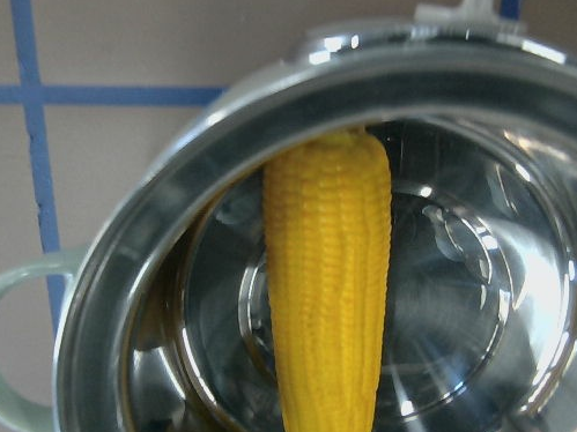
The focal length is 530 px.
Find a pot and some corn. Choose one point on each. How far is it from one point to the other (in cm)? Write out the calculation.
Pot: at (470, 351), depth: about 27.4 cm
Corn: at (328, 186), depth: about 19.3 cm
Offset in the image plane: about 11.0 cm
Depth offset = 27.4 - 19.3 = 8.1 cm
Straight-line distance = sqrt(offset in the image plane^2 + depth offset^2) = sqrt(11.0^2 + 8.1^2) = 13.7 cm
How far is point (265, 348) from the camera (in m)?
0.267
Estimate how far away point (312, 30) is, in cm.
26.2
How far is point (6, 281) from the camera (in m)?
0.177
